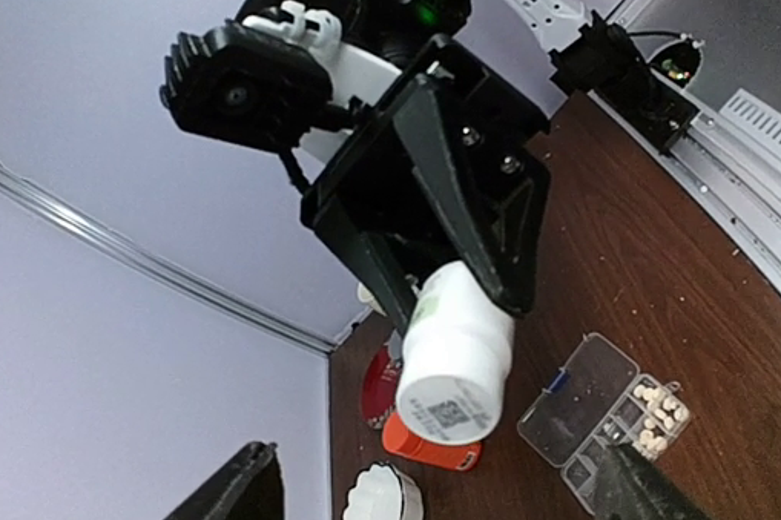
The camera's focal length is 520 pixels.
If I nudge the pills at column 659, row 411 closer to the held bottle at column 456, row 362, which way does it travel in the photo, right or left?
Left
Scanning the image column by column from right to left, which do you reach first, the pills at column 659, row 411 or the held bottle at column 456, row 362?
The pills
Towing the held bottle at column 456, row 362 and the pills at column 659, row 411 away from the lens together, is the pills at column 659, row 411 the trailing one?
No
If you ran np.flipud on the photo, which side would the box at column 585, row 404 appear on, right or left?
Right
